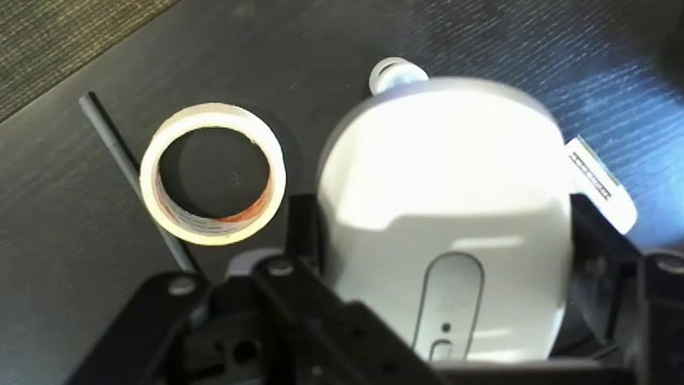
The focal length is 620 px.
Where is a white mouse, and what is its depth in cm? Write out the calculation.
Pixel: (449, 201)
Edge pixels: (319, 216), (570, 219)
Apparent size = √((570 − 319)² + (219 − 216)²) = 251 px
Actual size ≈ 6.0 cm
Distance = focal length × actual size ÷ apparent size = 620 × 6.0 ÷ 251 = 14.8 cm
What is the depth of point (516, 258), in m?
0.144
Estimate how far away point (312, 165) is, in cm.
43.0
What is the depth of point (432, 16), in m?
0.406
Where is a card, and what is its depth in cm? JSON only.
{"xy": [601, 185], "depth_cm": 44.6}
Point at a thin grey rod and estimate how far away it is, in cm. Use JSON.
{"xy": [107, 134], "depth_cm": 40.4}
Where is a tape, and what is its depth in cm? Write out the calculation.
Pixel: (211, 118)
Edge pixels: (182, 239), (246, 110)
Apparent size = √((246 − 182)² + (239 − 110)²) = 144 px
Actual size ≈ 9.8 cm
Distance = focal length × actual size ÷ apparent size = 620 × 9.8 ÷ 144 = 42.2 cm
